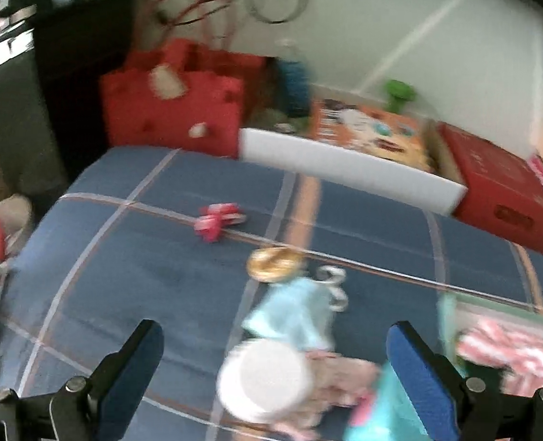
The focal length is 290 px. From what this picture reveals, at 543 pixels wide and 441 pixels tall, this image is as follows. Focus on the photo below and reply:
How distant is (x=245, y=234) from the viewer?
36.4cm

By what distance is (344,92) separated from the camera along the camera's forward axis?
27.33 inches

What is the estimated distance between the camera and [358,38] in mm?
590

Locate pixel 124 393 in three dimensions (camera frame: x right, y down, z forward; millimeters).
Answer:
(-45, 52, 69)

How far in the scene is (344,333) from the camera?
0.939 ft

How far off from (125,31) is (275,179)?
1.682 feet

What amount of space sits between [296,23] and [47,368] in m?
0.785

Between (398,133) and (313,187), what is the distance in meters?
0.257

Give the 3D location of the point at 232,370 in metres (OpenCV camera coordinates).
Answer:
(-0.024, 0.092, 0.163)

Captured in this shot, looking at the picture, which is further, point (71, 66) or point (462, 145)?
point (462, 145)

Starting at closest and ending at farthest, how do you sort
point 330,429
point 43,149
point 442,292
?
point 330,429 < point 442,292 < point 43,149

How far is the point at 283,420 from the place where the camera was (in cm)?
20.0

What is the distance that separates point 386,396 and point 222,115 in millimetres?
466

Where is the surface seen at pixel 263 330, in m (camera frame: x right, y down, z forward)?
(-0.007, 0.103, 0.263)

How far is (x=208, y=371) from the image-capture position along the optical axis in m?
0.246

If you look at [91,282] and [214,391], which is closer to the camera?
[214,391]

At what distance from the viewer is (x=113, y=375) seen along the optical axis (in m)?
0.068

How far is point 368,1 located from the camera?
1.694ft

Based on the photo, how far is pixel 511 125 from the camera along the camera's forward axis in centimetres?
60.3

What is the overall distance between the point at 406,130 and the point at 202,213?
455 mm

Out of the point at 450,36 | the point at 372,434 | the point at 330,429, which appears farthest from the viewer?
the point at 450,36

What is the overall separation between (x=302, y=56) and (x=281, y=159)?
34.3 cm

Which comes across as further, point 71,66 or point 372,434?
point 71,66
